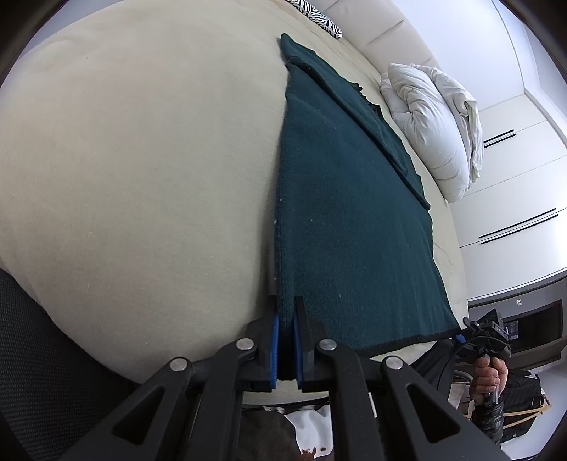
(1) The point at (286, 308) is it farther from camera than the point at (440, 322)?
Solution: no
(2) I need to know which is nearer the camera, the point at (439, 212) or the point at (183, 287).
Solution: the point at (183, 287)
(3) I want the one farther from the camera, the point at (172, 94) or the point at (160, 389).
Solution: the point at (172, 94)
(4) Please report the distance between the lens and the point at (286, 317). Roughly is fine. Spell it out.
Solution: one hundred five millimetres
